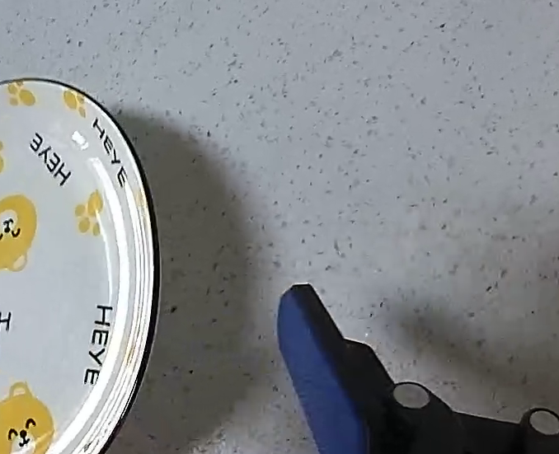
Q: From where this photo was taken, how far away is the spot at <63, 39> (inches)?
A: 10.1
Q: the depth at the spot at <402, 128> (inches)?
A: 8.2
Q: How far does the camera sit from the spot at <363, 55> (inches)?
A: 8.7
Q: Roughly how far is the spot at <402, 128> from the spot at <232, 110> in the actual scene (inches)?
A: 3.0
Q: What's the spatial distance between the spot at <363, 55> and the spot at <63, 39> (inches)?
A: 6.7
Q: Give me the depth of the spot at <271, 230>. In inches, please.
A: 8.1
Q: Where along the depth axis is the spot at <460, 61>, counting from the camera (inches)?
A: 8.4
